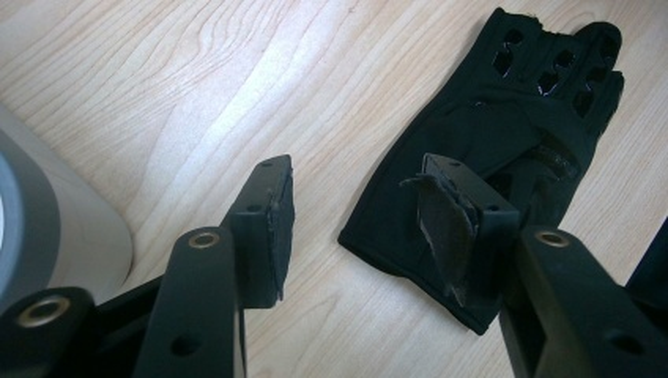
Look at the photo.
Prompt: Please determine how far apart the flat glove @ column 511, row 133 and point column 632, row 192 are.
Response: The distance separating the flat glove @ column 511, row 133 and point column 632, row 192 is roughly 9.7 centimeters.

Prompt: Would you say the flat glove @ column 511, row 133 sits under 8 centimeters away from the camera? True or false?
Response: False.

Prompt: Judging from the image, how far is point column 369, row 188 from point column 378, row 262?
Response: Measured point to point, point column 369, row 188 and point column 378, row 262 are 3.9 centimeters apart.

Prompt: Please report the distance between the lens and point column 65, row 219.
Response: The depth at point column 65, row 219 is 10.2 centimeters.

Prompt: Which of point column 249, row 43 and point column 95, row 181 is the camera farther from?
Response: Seen from the camera, of point column 249, row 43 and point column 95, row 181 the further one is point column 249, row 43.

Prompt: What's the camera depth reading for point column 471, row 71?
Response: In this image, the depth of point column 471, row 71 is roughly 20.3 centimeters.

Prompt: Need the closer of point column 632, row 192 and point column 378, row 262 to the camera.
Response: Looking at point column 632, row 192 and point column 378, row 262, what sits nearer the lens is point column 378, row 262.

